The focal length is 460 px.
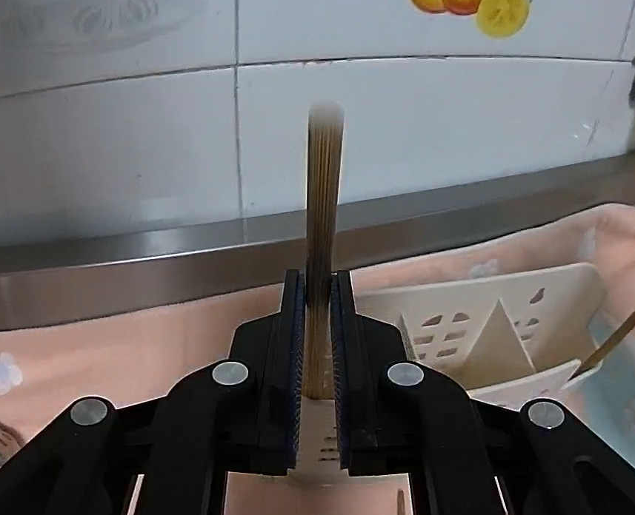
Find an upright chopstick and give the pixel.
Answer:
[324,202]

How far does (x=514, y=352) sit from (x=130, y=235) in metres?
0.251

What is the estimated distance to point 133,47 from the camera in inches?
8.06

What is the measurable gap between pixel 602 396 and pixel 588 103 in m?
0.263

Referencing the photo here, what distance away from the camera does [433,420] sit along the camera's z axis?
0.073m

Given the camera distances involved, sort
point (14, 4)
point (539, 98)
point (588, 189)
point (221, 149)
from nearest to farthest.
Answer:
point (14, 4), point (221, 149), point (539, 98), point (588, 189)

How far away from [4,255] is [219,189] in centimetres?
16.0

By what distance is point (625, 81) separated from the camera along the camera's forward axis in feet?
1.096

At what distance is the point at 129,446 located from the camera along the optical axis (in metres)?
0.073

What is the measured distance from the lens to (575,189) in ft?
1.232

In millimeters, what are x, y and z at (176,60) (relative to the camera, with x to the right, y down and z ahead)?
(-76, -102, 218)

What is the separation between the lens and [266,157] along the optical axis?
281 mm

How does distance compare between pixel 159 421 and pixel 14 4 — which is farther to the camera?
pixel 14 4

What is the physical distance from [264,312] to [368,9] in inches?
8.20

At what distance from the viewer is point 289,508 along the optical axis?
0.905 ft

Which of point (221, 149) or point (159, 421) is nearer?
point (159, 421)

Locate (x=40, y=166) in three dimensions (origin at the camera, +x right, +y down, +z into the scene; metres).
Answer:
(-0.167, -0.048, 0.234)

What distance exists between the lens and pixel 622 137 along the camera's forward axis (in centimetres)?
39.0

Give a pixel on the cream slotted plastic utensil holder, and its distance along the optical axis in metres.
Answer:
(499,334), 0.262 metres
